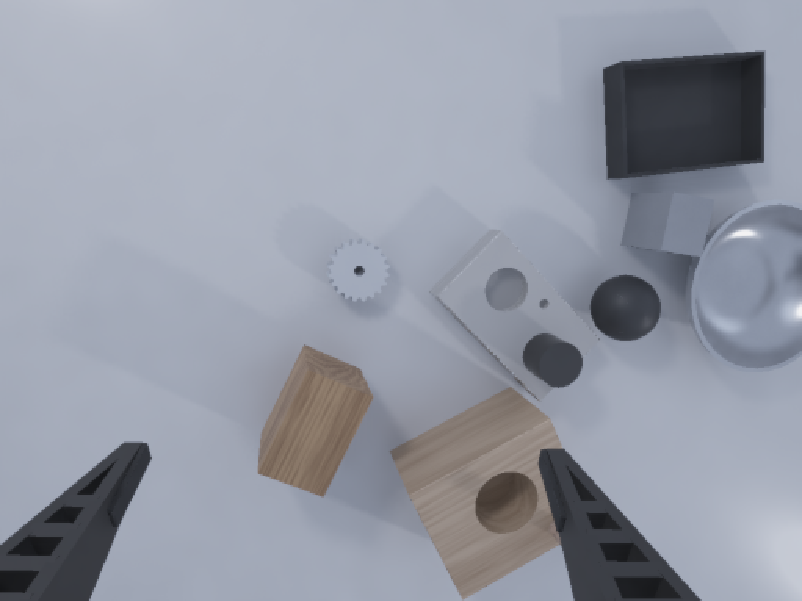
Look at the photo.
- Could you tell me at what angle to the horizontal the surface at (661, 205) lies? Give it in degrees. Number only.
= 89
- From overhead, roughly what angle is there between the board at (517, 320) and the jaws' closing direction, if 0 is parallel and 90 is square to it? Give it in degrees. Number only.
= 44
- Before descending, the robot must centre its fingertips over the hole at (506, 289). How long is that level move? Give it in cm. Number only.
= 11.2
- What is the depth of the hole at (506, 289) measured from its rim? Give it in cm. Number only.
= 0.8
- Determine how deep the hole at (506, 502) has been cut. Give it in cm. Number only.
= 3.3
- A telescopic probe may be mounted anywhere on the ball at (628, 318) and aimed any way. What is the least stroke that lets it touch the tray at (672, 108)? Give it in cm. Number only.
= 5.7
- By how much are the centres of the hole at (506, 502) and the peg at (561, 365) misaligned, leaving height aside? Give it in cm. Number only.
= 7.9
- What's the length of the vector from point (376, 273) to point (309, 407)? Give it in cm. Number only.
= 8.2
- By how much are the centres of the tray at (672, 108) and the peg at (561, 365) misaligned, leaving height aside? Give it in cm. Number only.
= 16.6
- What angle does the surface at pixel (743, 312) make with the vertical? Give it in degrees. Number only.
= 89
